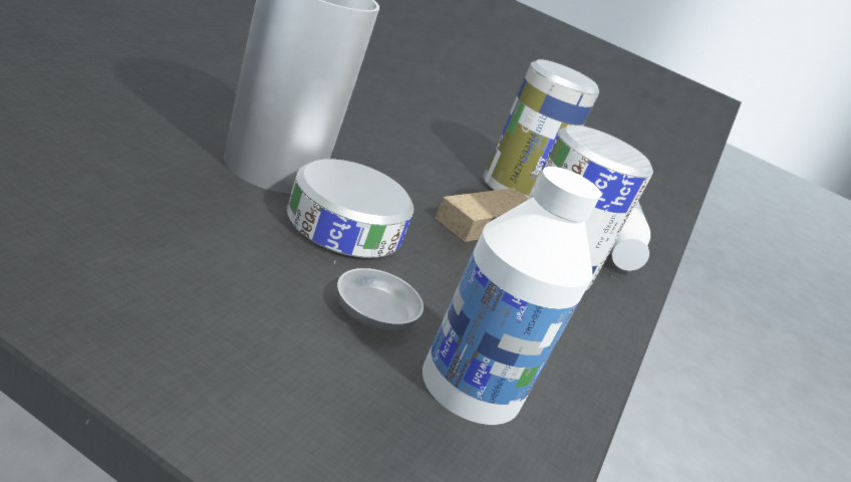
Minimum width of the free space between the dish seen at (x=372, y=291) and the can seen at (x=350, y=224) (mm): 24
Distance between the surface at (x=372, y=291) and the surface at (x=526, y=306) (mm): 133
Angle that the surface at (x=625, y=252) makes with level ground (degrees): 90
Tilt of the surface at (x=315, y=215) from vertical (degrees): 0
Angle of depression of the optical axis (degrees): 27
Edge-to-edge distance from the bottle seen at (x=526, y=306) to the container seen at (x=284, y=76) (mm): 179
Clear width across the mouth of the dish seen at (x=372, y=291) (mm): 52
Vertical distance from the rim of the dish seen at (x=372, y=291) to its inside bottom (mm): 10
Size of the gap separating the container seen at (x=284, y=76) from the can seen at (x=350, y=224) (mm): 6
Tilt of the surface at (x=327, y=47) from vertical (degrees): 1
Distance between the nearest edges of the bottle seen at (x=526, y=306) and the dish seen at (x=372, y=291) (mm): 19
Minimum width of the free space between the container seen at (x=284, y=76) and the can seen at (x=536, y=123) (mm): 168
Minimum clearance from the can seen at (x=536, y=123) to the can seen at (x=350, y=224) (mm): 154
